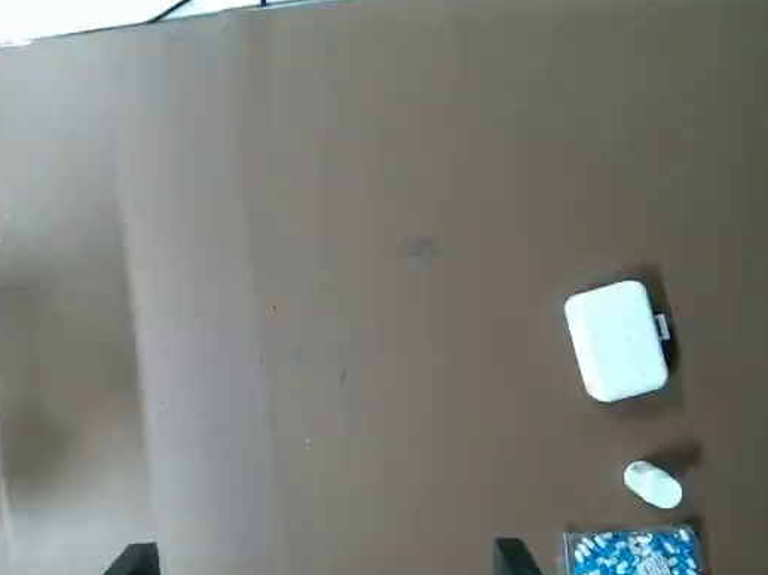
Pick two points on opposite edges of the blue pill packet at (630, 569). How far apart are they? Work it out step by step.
Physical size ≈ 13.5 cm
Edge pixels: (567, 573), (702, 565)
Size in the image = sqrt((702 - 567)^2 + (573 - 565)^2) = 135 px
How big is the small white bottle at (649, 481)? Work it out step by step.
Physical size ≈ 6.1 cm
Edge pixels: (627, 467), (680, 502)
Size in the image = sqrt((680 - 627)^2 + (502 - 467)^2) = 64 px
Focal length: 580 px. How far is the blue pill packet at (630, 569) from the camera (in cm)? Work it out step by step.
Depth = focal length * physical size / size in the image = 580 * 13.5 / 135 = 58.0 cm
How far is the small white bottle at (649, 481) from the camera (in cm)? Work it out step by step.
Depth = focal length * physical size / size in the image = 580 * 6.1 / 64 = 55.3 cm
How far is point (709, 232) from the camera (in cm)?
57.2
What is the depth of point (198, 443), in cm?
60.0
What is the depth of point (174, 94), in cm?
58.8
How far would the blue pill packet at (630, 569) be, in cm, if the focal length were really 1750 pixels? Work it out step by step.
Depth = focal length * physical size / size in the image = 1750 * 13.5 / 135 = 175.0 cm
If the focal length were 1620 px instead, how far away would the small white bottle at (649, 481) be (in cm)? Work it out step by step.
Depth = focal length * physical size / size in the image = 1620 * 6.1 / 64 = 154.4 cm
